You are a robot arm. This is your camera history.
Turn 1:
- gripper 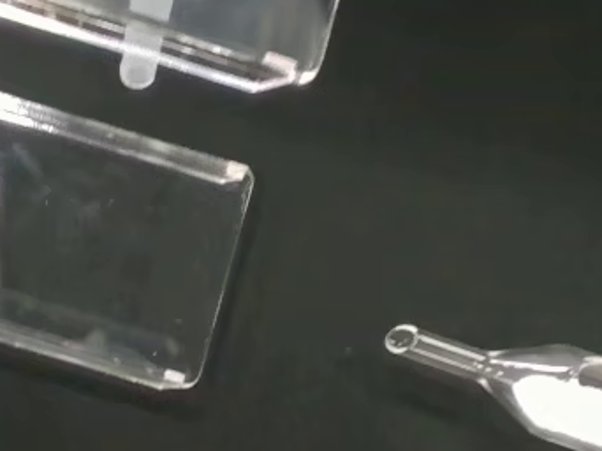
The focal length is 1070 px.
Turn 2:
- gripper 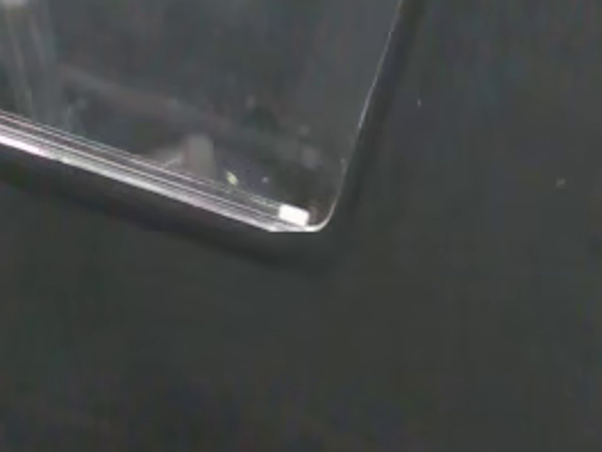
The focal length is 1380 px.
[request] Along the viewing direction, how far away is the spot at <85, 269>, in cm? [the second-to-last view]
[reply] 39 cm
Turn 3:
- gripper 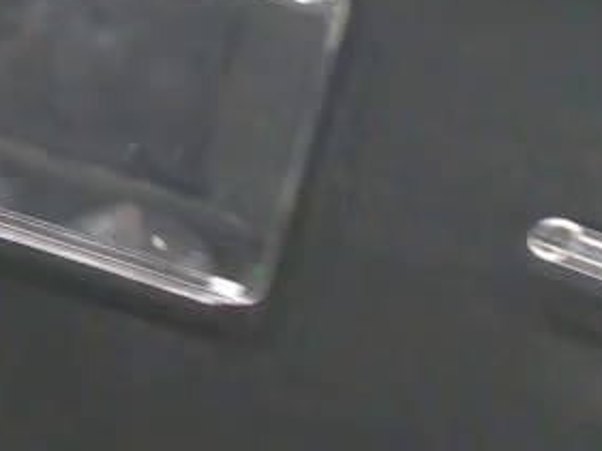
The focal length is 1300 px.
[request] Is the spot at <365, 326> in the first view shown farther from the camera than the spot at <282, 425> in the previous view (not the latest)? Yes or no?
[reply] yes
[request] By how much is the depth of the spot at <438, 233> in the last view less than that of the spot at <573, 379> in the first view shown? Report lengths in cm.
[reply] 7 cm
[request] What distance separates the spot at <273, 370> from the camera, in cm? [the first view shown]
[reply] 39 cm
